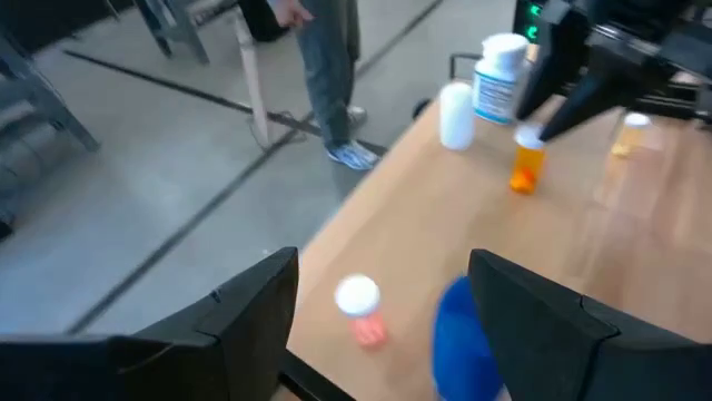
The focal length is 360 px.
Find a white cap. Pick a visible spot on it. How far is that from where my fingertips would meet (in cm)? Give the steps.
Where the fingertips would meet: pixel (391, 266), depth ≈ 11.0 cm
White cap: pixel (357, 295), depth ≈ 22.2 cm
Ahead = object depth - fingertip depth = 22.2 - 11.0 = 11.2 cm
Right of the fingertips ≈ -1.1 cm
Down from the fingertips ≈ 3.8 cm
Distance = √(ahead² + right² + down²) = √(11.2² + (-1.1)² + 3.8²) = 11.9 cm
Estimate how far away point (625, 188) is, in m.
0.49
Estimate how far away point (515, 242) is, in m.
0.30
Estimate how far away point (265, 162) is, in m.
2.06
